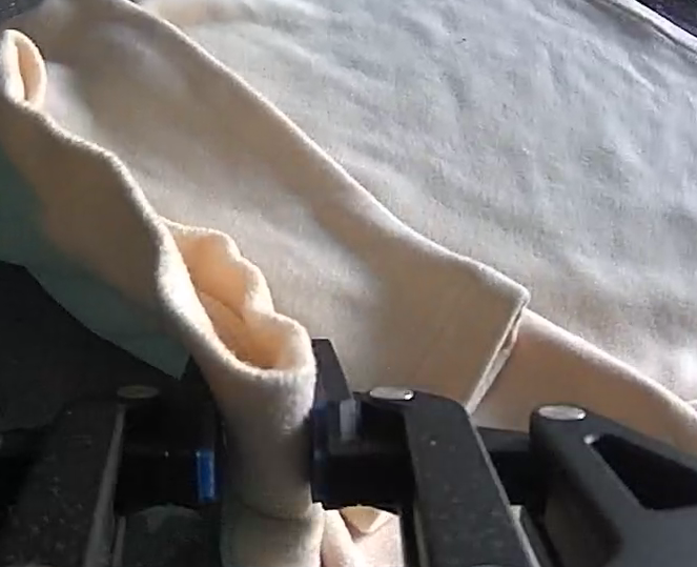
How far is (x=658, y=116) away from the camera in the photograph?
0.950 ft

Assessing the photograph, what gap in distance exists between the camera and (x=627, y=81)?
302 mm

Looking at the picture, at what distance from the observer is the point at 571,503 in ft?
0.257

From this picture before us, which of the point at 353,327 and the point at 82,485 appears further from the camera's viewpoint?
the point at 353,327

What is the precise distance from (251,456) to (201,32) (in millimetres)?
216

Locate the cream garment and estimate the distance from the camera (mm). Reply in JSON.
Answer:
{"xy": [483, 94], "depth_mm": 285}

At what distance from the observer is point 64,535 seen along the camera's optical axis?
65 millimetres

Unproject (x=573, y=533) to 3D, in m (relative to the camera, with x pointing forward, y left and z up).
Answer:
(0.077, -0.024, -0.026)

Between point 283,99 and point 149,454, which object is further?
point 283,99

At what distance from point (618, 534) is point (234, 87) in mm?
196

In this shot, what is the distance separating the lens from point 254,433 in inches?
4.38

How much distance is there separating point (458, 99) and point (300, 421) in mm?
199

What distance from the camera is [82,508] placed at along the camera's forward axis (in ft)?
0.228

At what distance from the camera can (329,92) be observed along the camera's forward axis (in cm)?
27.7

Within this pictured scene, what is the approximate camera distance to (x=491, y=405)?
177 millimetres

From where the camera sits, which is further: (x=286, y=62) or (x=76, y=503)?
(x=286, y=62)

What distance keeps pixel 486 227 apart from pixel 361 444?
0.153m

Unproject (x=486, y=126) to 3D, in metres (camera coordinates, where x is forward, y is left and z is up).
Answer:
(0.274, -0.050, 0.055)
